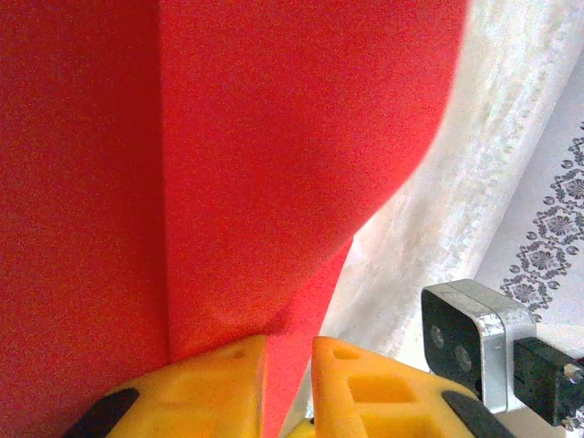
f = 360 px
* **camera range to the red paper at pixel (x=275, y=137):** 70 mm
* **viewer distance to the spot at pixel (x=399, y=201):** 144 mm
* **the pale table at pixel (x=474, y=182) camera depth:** 252 mm
